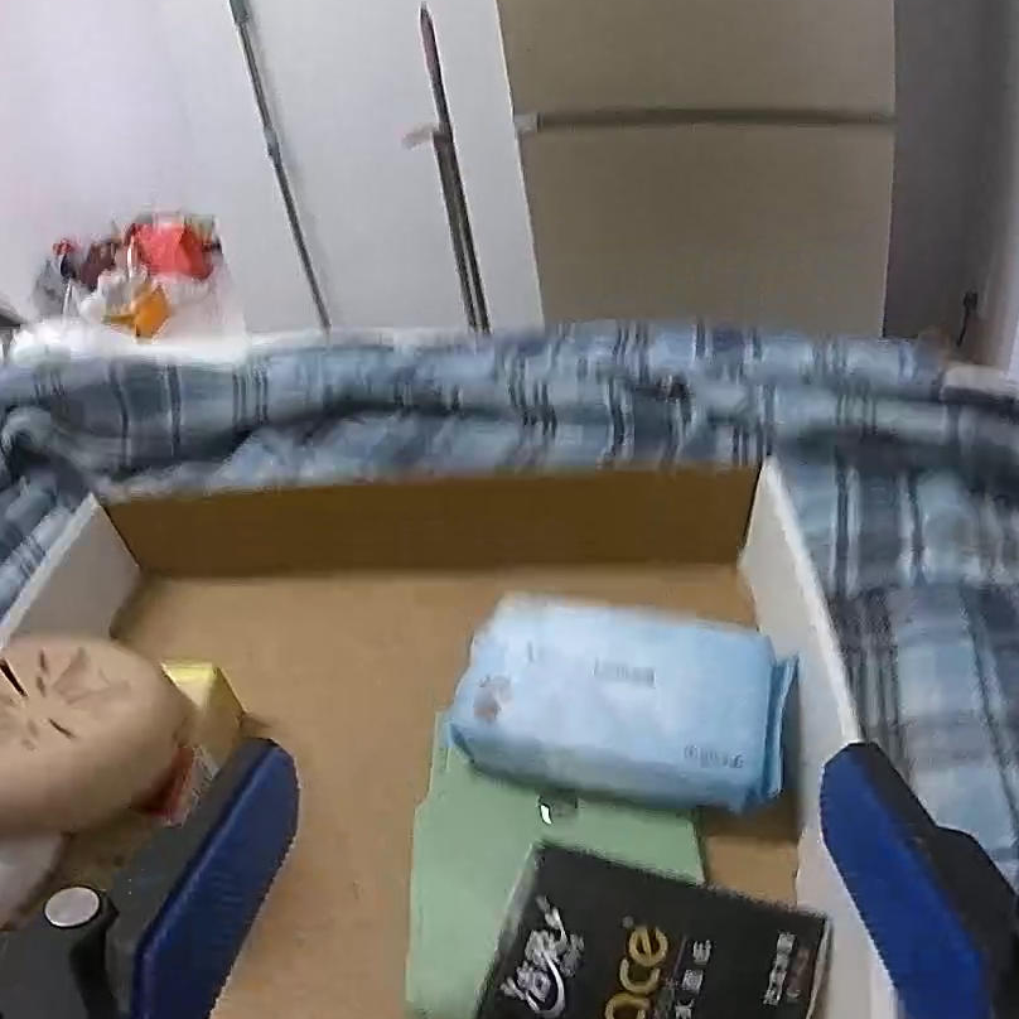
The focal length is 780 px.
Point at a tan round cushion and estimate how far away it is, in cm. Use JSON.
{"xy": [46, 734], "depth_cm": 15.3}
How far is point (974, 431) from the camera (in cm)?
25.9
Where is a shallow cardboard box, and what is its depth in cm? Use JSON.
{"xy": [430, 520], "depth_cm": 25.3}
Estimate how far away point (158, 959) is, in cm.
6.3
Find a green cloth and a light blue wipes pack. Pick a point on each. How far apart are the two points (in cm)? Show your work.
Green cloth: pixel (481, 873), depth: about 17.6 cm
Light blue wipes pack: pixel (626, 703), depth: about 18.2 cm
Difference across the image: about 5.5 cm
Depth difference = 18.2 - 17.6 = 0.6 cm
Total distance = sqrt(difference across the image^2 + depth difference^2) = sqrt(5.5^2 + 0.6^2) = 5.5 cm
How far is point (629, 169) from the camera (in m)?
0.992
